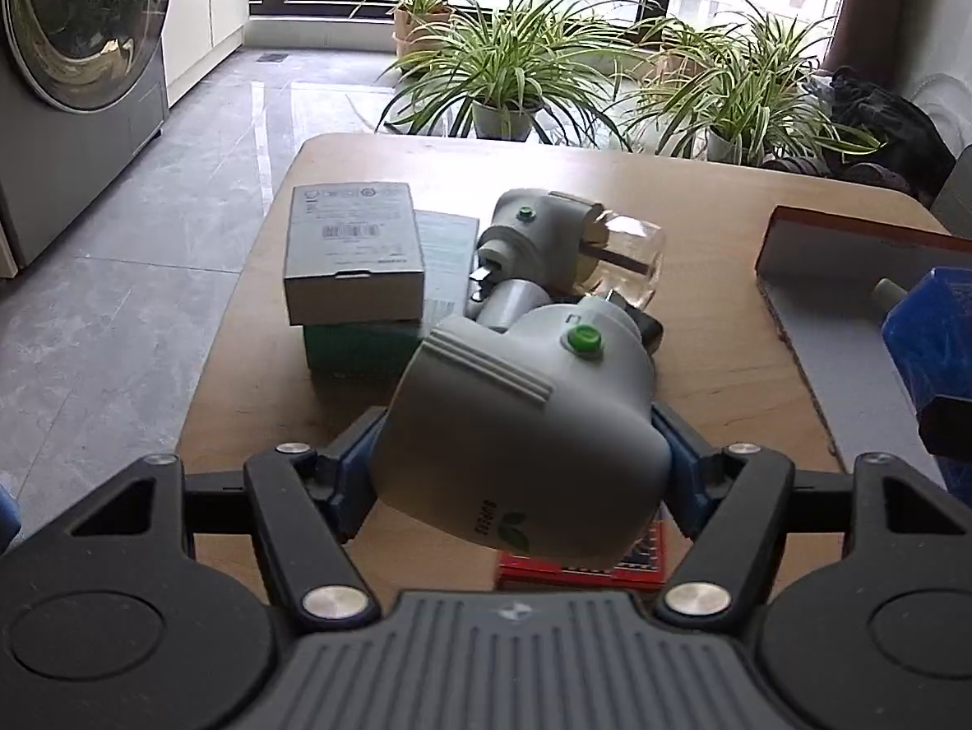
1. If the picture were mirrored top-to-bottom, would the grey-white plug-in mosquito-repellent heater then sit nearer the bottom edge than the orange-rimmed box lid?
no
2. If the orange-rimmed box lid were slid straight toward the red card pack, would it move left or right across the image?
left
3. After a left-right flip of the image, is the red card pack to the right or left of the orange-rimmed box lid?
right
